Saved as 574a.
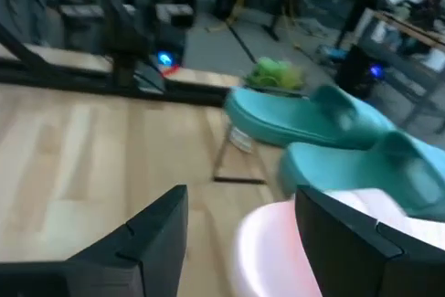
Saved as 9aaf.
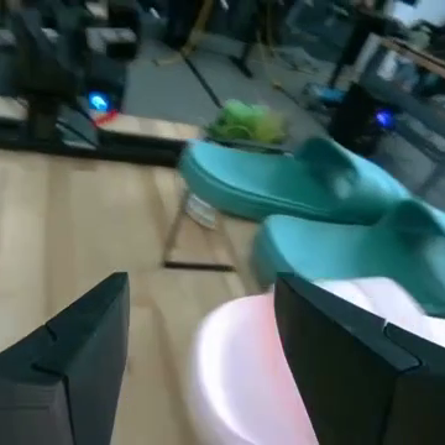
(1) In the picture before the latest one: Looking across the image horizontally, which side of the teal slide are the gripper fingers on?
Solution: left
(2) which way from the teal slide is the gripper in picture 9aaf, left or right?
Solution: left
